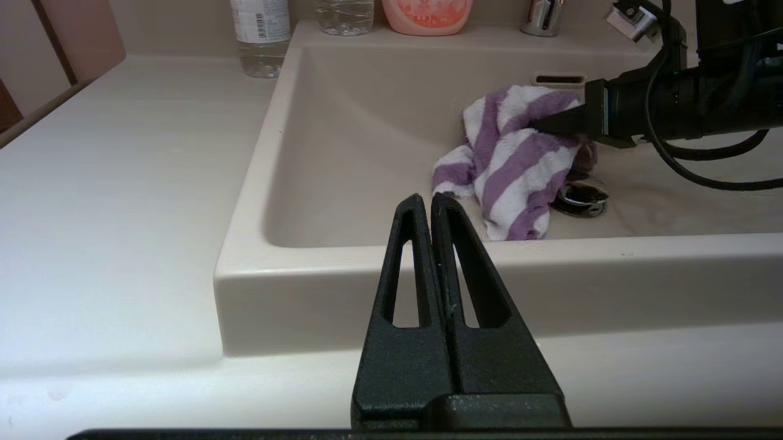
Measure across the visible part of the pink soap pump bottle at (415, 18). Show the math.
Physical size ≈ 9.3 cm
Opposite edges: (387, 18), (467, 18)
Size in pixels = 467 - 387 = 80 px
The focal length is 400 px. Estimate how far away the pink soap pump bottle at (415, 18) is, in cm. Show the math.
Depth = focal length · physical size / size in pixels = 400 · 9.3 / 80 = 46.5 cm
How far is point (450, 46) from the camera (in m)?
0.43
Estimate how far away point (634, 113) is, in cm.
31.5
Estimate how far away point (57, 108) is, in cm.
38.4
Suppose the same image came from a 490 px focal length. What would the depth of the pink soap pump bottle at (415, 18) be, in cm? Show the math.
Depth = focal length · physical size / size in pixels = 490 · 9.3 / 80 = 57.0 cm
